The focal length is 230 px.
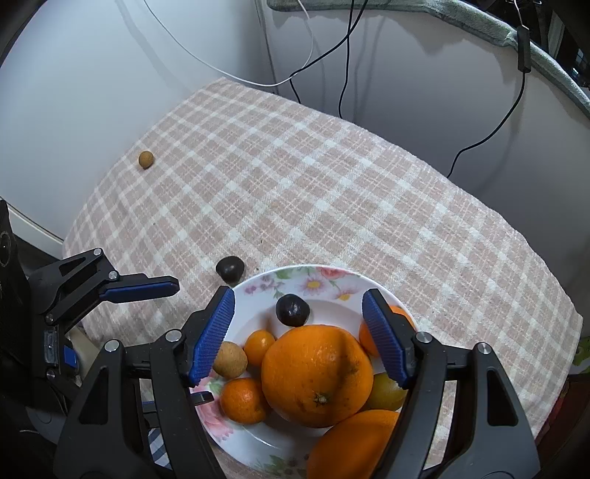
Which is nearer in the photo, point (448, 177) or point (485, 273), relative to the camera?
point (485, 273)

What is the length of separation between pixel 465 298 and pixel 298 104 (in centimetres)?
32.2

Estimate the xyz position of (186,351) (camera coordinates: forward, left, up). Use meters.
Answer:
(0.067, 0.040, -0.043)

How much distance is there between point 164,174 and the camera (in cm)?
26.9

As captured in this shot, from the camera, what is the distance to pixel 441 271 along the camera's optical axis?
0.596 ft

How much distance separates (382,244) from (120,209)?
341mm

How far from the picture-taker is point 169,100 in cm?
33.0

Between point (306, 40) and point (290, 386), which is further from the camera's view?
point (306, 40)

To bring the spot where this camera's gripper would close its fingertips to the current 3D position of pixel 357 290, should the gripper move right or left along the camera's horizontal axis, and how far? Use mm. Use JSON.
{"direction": "right", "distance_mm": 44}

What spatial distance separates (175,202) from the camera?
0.809 feet

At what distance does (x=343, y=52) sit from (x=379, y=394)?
1.581 feet

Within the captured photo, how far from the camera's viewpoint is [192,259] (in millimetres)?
213

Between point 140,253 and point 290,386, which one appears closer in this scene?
point 290,386

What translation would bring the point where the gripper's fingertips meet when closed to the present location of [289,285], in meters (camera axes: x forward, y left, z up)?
(0.039, 0.006, -0.002)

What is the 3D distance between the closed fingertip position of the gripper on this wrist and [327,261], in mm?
76

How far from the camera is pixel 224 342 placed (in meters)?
0.145

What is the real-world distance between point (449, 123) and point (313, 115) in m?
0.235

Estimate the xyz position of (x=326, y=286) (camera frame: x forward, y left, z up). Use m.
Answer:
(0.166, -0.022, -0.040)

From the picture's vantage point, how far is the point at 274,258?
0.205 metres

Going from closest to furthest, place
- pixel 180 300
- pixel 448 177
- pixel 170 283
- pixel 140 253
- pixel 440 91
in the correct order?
pixel 170 283 < pixel 180 300 < pixel 140 253 < pixel 440 91 < pixel 448 177

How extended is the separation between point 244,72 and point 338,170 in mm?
389

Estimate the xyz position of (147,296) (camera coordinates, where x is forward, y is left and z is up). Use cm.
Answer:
(12.7, 10.2, -4.3)

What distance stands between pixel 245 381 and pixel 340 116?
0.511 metres

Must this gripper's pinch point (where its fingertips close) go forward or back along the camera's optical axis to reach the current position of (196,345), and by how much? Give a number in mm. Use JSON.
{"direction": "back", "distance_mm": 59}

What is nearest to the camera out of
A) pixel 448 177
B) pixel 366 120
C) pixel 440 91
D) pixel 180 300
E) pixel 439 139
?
pixel 180 300

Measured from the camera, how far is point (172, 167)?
10.73 inches

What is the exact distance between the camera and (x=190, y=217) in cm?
23.6
